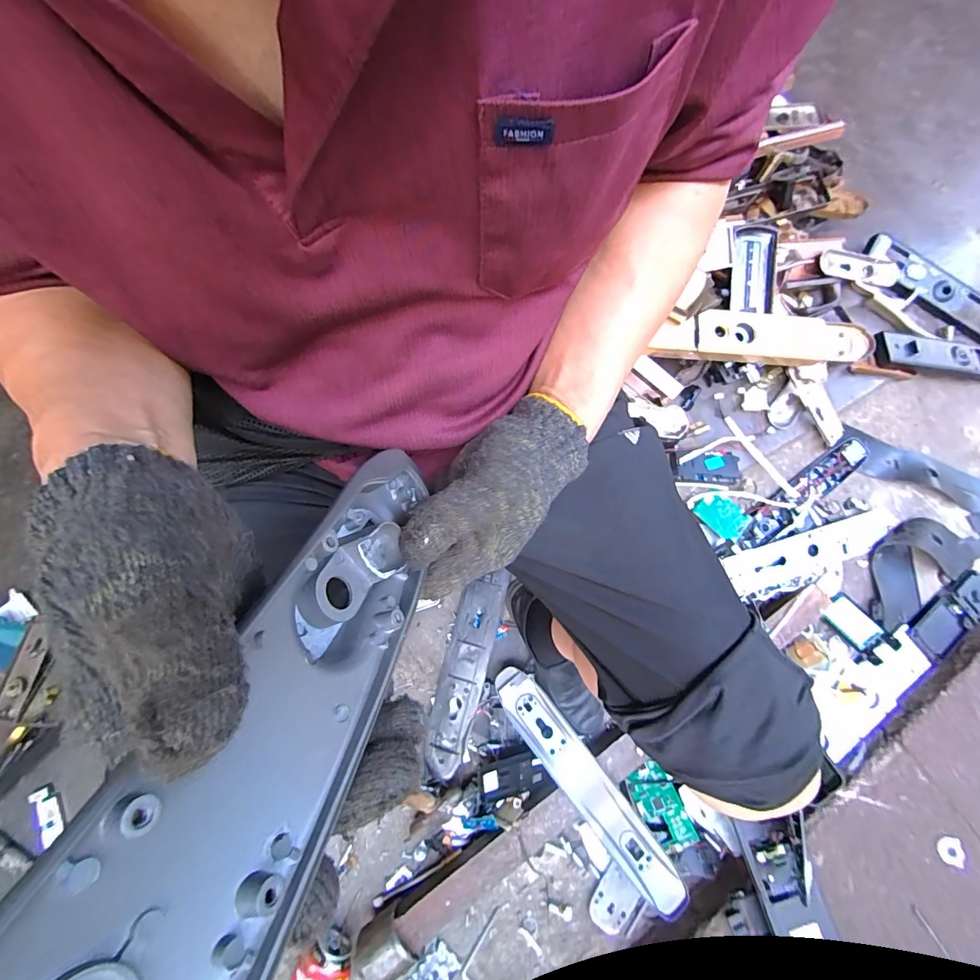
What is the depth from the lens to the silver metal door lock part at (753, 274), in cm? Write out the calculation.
Opposite edges: (754, 225), (752, 312)
Physical span across the line of sight ≈ 15.4 cm
Span in the image = √((754 - 752)² + (312 - 225)²) = 87 px
Focal length ≈ 440 px
Depth = focal length · physical span / span in the image = 440 · 15.4 / 87 = 77.9 cm
